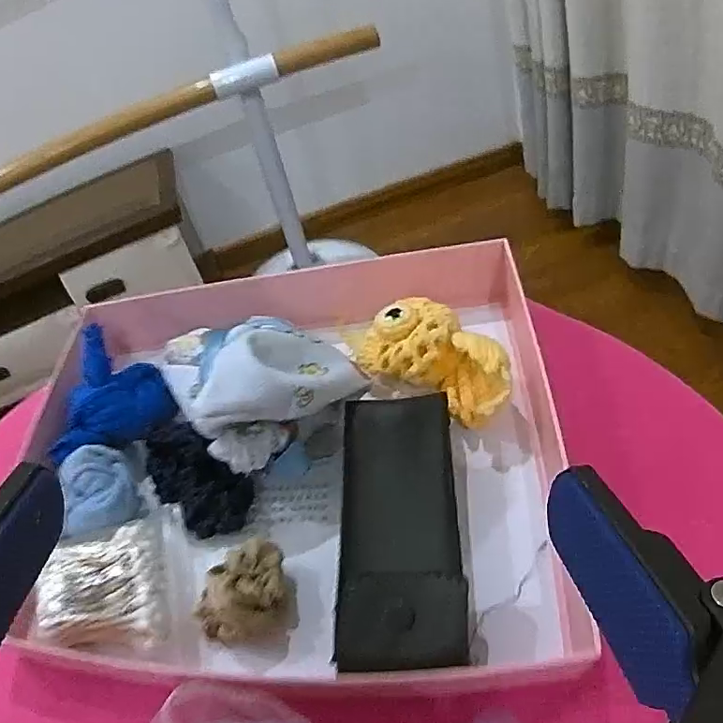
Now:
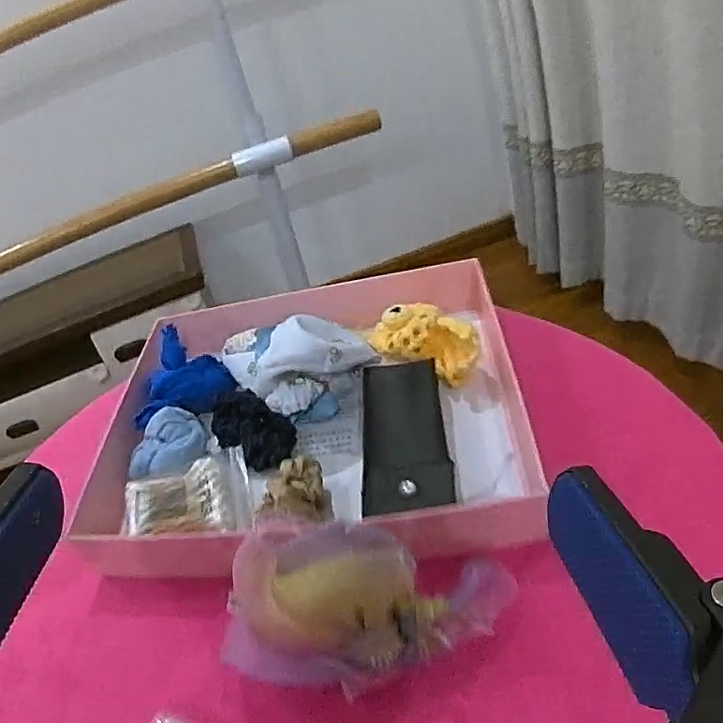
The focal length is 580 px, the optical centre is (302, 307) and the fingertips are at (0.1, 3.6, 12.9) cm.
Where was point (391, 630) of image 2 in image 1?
out of view
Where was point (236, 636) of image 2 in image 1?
out of view
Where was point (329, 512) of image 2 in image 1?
[292, 619]
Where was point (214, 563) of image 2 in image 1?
[144, 680]
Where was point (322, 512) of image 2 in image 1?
[282, 621]
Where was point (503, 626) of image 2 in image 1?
out of view
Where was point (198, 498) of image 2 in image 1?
[119, 587]
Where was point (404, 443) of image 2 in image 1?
[397, 532]
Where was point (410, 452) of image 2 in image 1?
[406, 550]
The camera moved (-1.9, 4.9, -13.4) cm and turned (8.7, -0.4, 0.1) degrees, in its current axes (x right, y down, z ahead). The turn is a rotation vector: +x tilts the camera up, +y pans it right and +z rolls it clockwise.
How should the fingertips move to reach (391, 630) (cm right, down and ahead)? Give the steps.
Match in image 1: out of view, so can't triangulate
Estimated depth ~ 24.5 cm
Right of the camera ~ 4.3 cm
Down from the camera ~ 15.5 cm
From the fingertips = (right, down, depth) - fingertips = (4.3, 15.5, 24.5) - (0.1, 3.6, 12.9) = (4.2, 11.9, 11.6) cm
Between the fingers? no
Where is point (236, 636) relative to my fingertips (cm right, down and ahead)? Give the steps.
Match in image 1: out of view, so can't triangulate
Estimated depth ~ 25.7 cm
Right of the camera ~ -3.3 cm
Down from the camera ~ 16.6 cm
From the fingertips = (right, down, depth) - fingertips = (-3.3, 16.6, 25.7) - (0.1, 3.6, 12.9) = (-3.4, 13.0, 12.8) cm
Between the fingers? no
